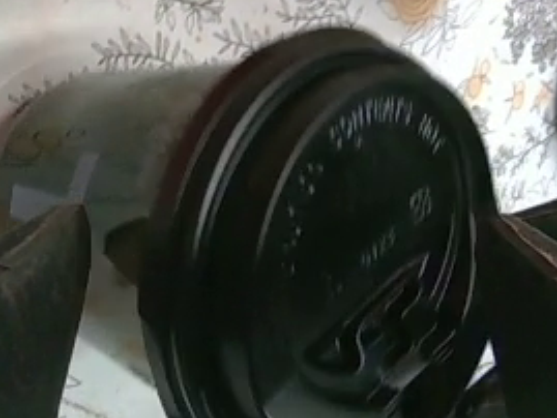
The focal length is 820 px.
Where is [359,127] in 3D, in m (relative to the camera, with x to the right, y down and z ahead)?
(0.015, -0.015, 0.145)

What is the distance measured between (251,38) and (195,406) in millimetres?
150

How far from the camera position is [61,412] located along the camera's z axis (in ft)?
0.813

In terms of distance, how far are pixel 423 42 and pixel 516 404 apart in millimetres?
233

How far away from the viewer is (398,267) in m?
0.162

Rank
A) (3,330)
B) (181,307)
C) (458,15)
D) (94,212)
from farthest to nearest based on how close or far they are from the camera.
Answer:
(458,15) > (94,212) > (181,307) > (3,330)

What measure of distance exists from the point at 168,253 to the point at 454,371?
74 millimetres

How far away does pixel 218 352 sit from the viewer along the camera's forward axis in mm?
140

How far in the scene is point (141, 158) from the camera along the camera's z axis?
6.34 inches

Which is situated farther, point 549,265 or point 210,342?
point 210,342

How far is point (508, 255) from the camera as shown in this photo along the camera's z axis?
5.15 inches

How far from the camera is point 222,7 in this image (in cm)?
24.9

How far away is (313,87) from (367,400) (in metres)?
0.062

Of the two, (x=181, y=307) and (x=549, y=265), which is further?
(x=181, y=307)

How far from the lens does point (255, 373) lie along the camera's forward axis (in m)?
0.138

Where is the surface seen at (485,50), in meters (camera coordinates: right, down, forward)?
(0.098, -0.075, 0.376)

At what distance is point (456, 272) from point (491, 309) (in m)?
0.035

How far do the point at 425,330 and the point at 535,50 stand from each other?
0.932 feet

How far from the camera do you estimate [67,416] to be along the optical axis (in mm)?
250

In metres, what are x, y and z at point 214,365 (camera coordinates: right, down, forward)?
(-0.011, 0.026, 0.141)

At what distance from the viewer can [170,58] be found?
240 millimetres

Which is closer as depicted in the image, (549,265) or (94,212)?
(549,265)

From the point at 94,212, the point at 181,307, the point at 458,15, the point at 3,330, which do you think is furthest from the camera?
the point at 458,15
